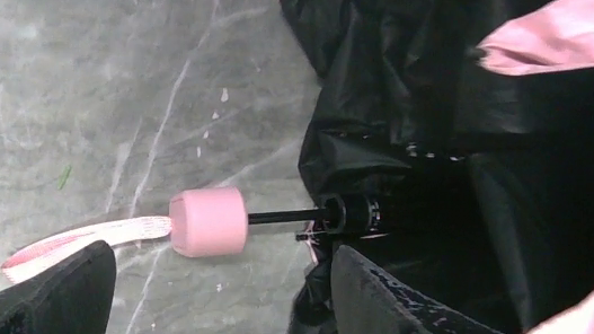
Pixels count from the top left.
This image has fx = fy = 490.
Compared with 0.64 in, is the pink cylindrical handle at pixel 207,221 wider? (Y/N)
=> Y.
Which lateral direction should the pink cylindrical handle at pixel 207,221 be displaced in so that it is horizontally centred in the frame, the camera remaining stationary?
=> Right.
